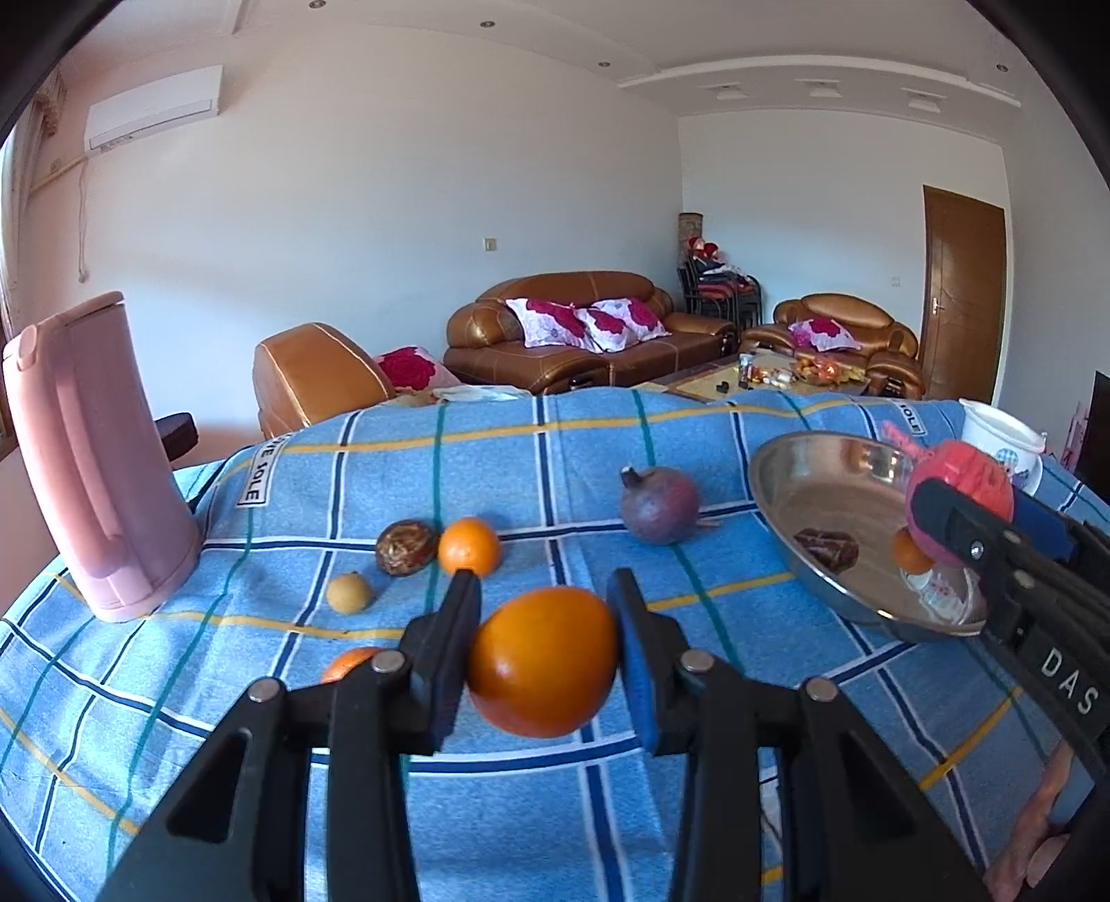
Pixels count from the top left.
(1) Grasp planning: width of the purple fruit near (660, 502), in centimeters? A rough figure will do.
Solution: Best guess: 5 centimeters.
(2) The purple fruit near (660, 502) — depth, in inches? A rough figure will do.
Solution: The depth is 10 inches.
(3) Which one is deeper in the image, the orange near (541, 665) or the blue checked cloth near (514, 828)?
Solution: The blue checked cloth is farther.
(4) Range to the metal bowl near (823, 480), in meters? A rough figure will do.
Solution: Maybe 0.30 meters.
